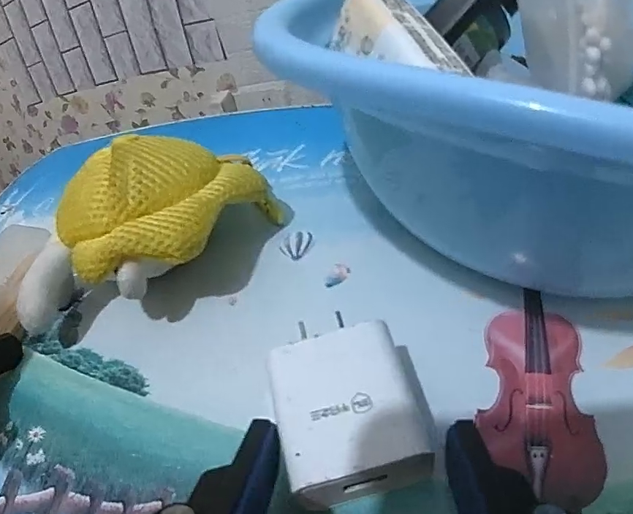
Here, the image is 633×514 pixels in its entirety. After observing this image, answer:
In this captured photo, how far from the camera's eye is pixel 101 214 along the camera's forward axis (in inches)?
6.37

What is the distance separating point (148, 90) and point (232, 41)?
0.822 ft

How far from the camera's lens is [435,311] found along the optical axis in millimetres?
160

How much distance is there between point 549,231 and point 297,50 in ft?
0.280

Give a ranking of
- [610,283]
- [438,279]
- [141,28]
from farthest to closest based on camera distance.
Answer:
[141,28] > [438,279] > [610,283]

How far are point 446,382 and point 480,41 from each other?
0.149 meters

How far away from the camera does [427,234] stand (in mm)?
159

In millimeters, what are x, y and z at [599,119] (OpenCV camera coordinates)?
(49, -26, 65)

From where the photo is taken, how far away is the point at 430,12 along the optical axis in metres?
0.167

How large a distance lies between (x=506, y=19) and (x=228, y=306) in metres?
0.179

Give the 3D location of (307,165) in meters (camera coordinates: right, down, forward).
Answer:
(-0.006, -0.052, 0.252)

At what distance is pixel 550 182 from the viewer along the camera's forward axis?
0.319 feet

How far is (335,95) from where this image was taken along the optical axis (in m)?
0.101

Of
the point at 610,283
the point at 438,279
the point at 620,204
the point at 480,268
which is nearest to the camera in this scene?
the point at 620,204

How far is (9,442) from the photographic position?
155mm

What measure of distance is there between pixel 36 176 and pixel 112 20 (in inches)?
24.53

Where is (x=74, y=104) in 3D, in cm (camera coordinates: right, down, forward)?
(-62.5, -40.5, 98.8)

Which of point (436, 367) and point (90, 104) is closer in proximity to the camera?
point (436, 367)

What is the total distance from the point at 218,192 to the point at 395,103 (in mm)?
108

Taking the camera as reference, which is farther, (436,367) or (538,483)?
(436,367)

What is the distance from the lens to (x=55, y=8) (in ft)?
2.571

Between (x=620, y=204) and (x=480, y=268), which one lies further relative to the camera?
(x=480, y=268)

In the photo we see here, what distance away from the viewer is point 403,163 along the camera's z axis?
13.1 centimetres
